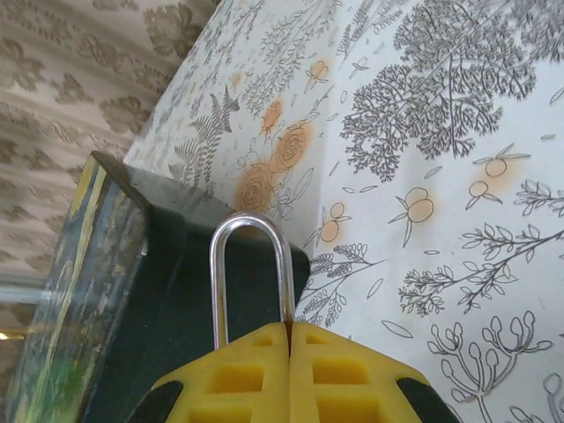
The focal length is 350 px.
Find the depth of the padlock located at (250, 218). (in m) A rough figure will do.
About 0.09 m
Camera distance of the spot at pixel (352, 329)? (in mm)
About 148 mm
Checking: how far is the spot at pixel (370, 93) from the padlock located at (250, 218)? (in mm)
About 116 mm
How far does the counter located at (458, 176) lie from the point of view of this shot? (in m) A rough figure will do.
About 0.13 m
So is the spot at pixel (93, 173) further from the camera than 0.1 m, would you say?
Yes
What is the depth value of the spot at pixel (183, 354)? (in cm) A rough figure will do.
About 14 cm
